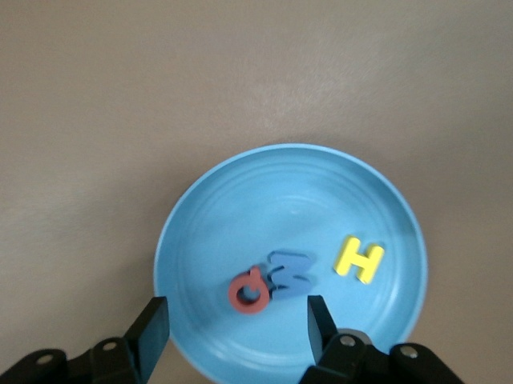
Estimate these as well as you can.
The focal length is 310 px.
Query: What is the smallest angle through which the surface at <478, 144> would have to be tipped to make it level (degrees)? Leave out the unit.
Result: 0
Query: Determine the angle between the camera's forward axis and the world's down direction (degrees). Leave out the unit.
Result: 8
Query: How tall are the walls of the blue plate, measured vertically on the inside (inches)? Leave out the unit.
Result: 0.7
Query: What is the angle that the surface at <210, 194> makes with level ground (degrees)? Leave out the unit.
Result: 27
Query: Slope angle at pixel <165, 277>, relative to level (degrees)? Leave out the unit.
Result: 39
